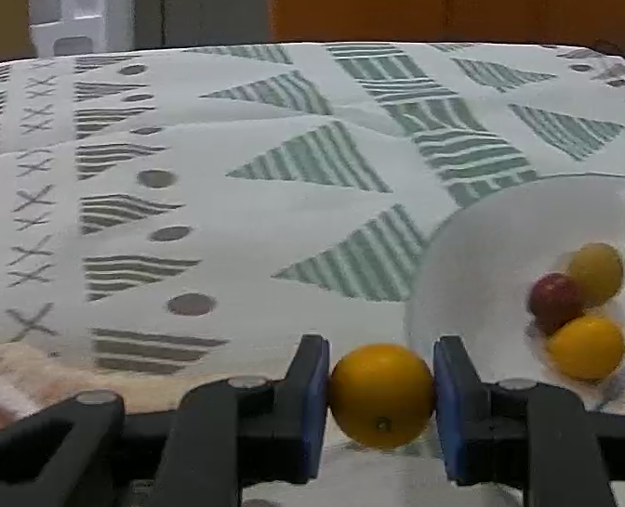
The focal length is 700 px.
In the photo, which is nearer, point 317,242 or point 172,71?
point 317,242

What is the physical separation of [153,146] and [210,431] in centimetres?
28.8

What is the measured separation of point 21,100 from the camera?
397 mm

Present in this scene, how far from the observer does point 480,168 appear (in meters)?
0.356

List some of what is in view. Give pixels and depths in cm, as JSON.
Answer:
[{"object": "red plum", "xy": [554, 299], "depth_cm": 24.7}, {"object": "yellowish fruit", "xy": [595, 269], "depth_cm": 25.9}, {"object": "small yellow fruit", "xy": [588, 347], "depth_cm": 22.9}]

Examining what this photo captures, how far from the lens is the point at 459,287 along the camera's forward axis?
0.242 metres

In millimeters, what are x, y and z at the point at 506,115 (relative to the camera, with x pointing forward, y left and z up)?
(412, -120, 85)

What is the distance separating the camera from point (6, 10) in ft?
4.735

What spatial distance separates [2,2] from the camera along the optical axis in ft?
4.686

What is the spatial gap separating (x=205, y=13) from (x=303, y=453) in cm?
166.2

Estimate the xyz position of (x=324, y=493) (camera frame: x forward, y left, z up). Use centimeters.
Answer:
(20.5, -0.2, -7.4)

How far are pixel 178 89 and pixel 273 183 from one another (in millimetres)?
123

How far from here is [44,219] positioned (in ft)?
0.987

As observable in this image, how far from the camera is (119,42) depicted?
63.04 inches

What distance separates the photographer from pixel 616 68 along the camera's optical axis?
1.612 ft

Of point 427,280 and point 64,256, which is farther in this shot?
point 64,256

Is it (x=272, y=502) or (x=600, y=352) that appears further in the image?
(x=600, y=352)

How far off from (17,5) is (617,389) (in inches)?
62.36
